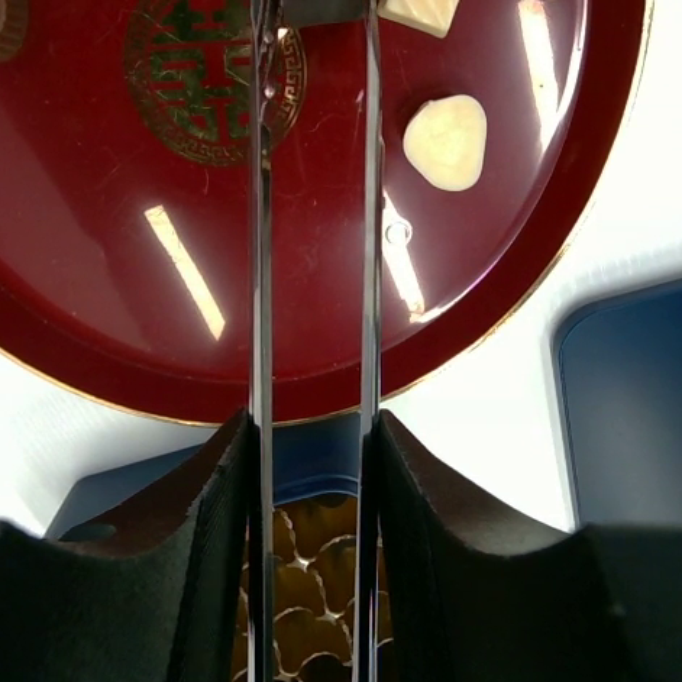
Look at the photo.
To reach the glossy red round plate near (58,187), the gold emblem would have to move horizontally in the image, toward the left.
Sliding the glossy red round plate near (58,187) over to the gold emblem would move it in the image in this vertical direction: up.
